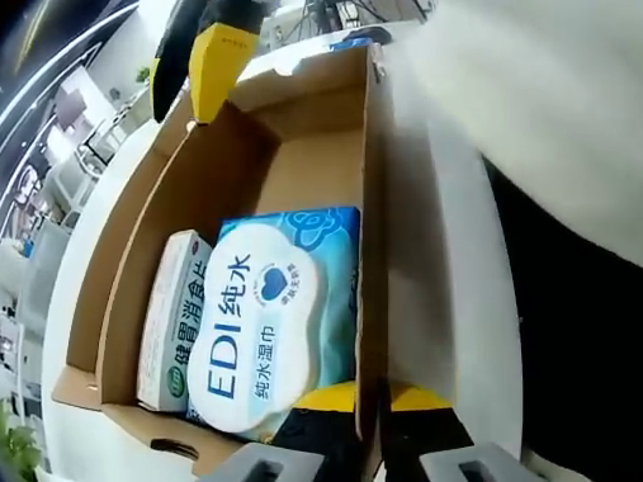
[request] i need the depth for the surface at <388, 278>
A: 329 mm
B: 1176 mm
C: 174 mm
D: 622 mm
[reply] C: 174 mm
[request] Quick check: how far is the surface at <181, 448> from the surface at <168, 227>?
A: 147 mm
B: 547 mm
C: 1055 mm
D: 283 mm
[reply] A: 147 mm
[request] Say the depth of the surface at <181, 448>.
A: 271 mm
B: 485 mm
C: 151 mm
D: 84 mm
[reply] D: 84 mm
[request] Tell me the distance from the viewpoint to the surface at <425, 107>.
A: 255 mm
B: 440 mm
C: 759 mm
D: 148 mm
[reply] A: 255 mm
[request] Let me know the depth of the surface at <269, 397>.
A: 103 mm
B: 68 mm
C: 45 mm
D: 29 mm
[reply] A: 103 mm
